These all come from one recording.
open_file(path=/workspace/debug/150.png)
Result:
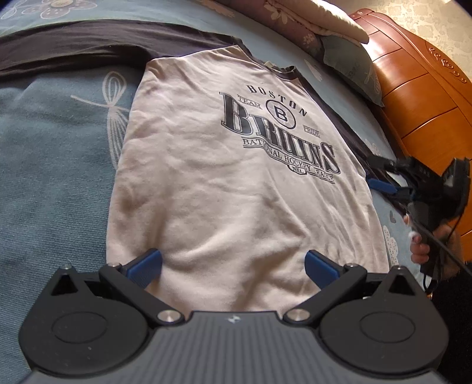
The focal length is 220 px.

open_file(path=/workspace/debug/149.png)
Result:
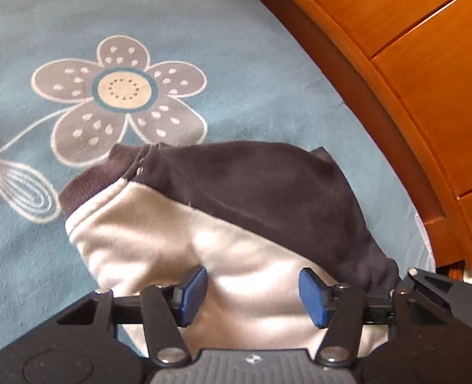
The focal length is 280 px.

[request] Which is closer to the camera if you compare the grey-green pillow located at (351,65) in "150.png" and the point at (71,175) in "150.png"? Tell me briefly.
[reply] Looks like the point at (71,175) in "150.png".
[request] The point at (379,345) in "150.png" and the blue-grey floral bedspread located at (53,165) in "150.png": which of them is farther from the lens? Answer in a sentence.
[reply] The farther one is the blue-grey floral bedspread located at (53,165) in "150.png".
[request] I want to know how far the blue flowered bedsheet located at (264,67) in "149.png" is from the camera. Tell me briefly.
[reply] About 32.4 centimeters from the camera.
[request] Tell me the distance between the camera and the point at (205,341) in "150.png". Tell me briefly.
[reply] 4.9 centimeters, roughly.
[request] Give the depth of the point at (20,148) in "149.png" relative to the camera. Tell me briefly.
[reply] It's roughly 15.4 centimeters from the lens.
